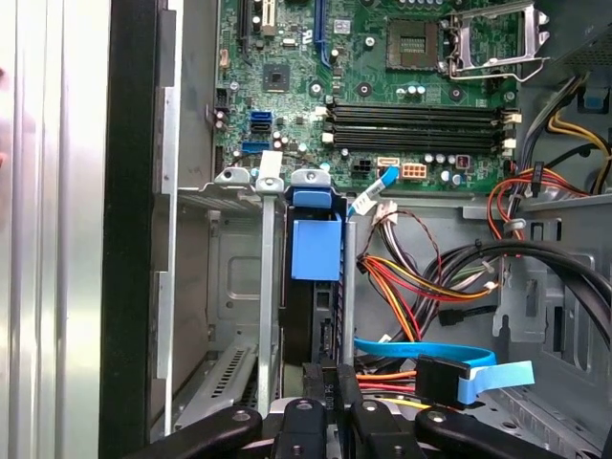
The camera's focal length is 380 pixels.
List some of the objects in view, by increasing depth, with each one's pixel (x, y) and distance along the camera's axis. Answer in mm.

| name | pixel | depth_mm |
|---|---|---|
| black cable connector | [437, 379] | 120 |
| blue ribbon cable | [474, 357] | 172 |
| black cable connector | [538, 167] | 272 |
| black memory slot | [449, 123] | 301 |
| metal CPU socket bracket | [459, 24] | 301 |
| black memory slot | [355, 143] | 301 |
| black memory slot | [387, 132] | 302 |
| black memory slot | [425, 111] | 302 |
| green motherboard | [353, 90] | 306 |
| black cable connector | [448, 316] | 319 |

